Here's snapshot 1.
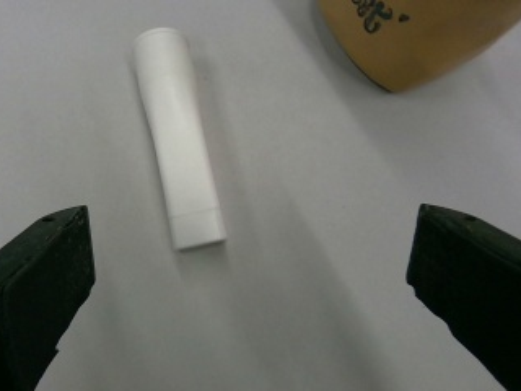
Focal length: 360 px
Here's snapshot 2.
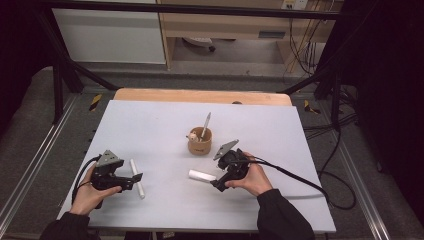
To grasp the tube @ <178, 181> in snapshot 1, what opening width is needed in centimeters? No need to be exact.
2 cm
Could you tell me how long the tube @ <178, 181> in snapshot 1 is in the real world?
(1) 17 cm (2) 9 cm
(2)
